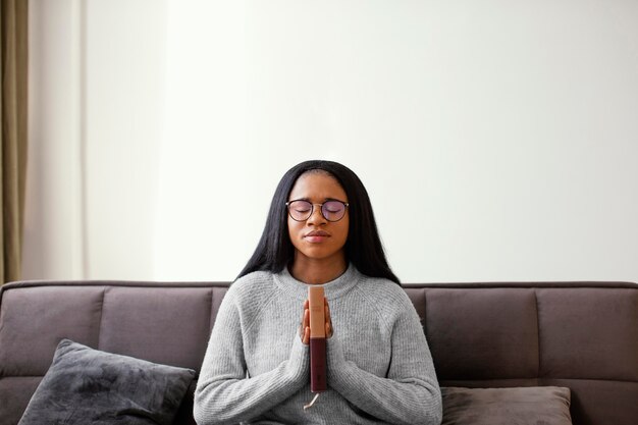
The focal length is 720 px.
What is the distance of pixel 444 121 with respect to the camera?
8.64ft

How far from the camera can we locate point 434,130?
2.64 meters

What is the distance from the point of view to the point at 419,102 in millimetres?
2646

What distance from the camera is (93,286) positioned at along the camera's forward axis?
2012 millimetres

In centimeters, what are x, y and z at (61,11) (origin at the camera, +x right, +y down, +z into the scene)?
(-101, -79, 286)

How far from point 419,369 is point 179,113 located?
1.58 m

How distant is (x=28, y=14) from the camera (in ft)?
9.32

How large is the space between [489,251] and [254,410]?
1340 mm

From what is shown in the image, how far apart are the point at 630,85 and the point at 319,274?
1521 millimetres

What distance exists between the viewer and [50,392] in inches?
69.5

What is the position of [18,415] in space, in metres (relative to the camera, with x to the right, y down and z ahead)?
(-0.78, 0.53, 1.89)

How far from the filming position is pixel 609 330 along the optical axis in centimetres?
182

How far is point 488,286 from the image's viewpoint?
1.92 meters

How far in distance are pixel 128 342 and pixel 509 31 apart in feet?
5.61

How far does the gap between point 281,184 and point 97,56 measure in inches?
57.5

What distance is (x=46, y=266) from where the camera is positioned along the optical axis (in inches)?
113

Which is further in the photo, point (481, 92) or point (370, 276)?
point (481, 92)

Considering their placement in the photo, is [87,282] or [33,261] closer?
[87,282]

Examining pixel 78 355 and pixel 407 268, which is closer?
pixel 78 355

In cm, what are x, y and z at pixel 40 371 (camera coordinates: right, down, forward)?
(-74, 42, 192)

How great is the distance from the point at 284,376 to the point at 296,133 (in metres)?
1.35
